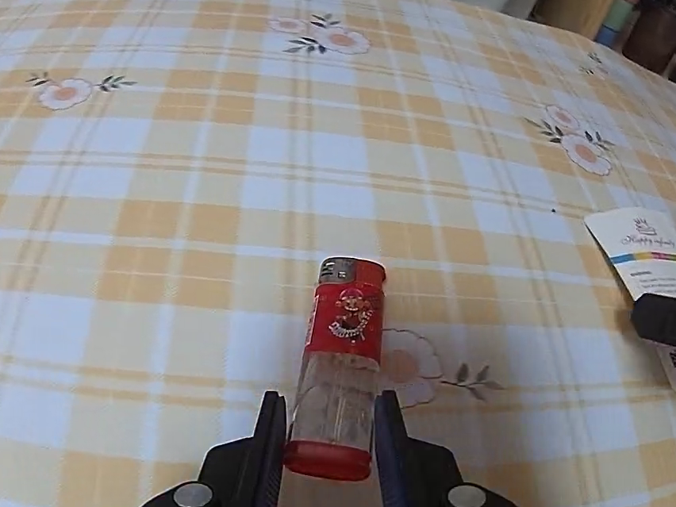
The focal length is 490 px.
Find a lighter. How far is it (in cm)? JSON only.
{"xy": [332, 422], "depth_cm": 11.4}
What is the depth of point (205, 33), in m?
0.277
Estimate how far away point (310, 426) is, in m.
0.114
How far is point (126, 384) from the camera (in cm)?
14.4
